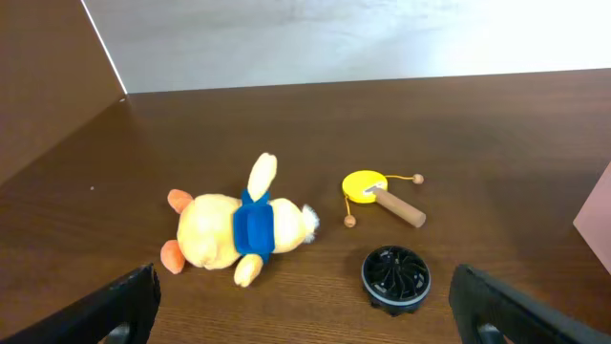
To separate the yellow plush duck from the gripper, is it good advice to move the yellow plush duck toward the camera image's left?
Yes
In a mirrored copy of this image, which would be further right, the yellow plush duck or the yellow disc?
The yellow plush duck
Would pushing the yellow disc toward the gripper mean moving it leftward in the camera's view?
Yes
